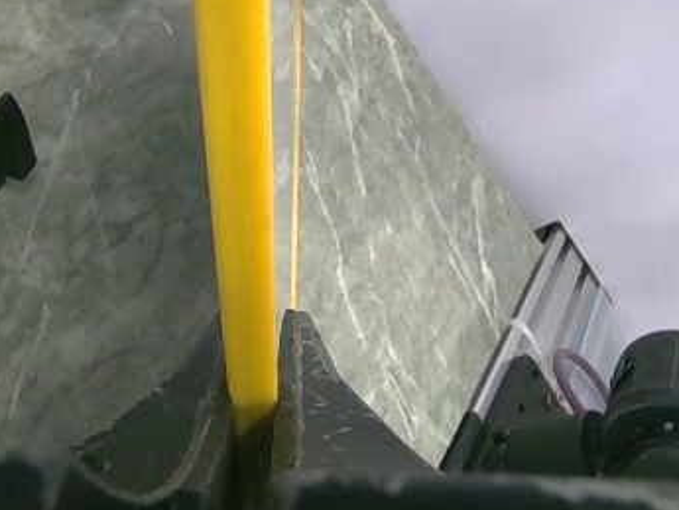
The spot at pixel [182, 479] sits 0.07 m from the camera.
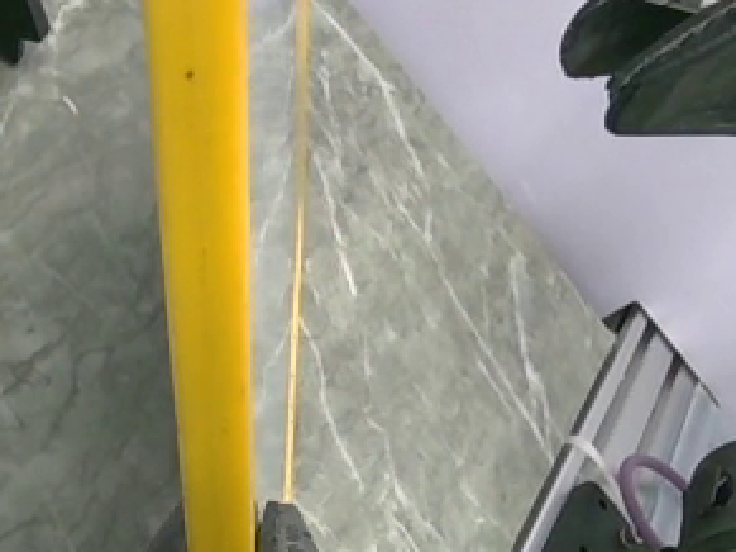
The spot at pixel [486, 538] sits 0.45 m from the camera.
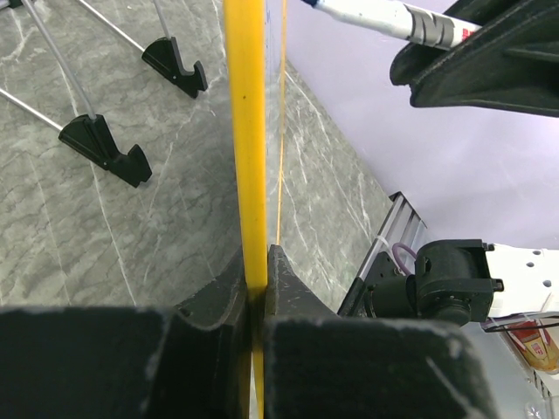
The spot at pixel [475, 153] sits 0.57 m from the camera.
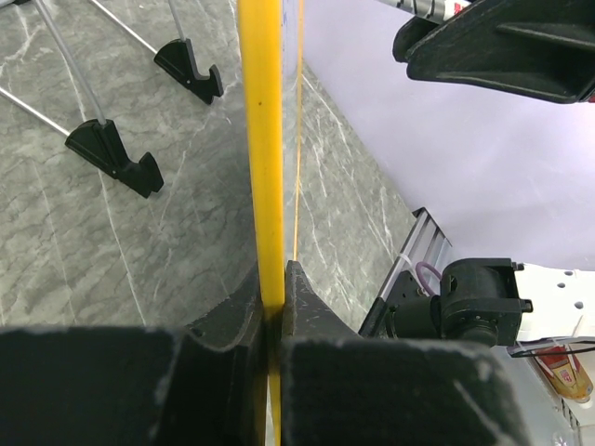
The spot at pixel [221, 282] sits 0.32 m from the camera.
